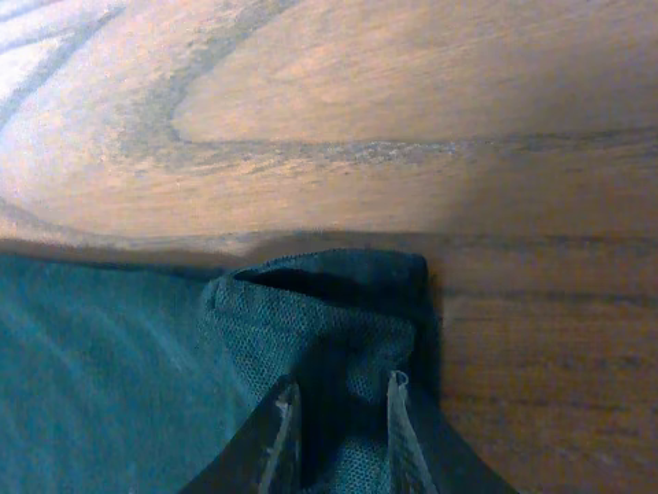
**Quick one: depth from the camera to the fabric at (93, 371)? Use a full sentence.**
The camera sees the fabric at a depth of 0.147 m.

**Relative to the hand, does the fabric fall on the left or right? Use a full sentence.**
To grasp the fabric, the jaws have to slide left.

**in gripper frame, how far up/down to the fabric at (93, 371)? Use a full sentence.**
For the arm to point straight at the fabric at (93, 371), its up/down shift in gripper coordinates is 0.028 m down.

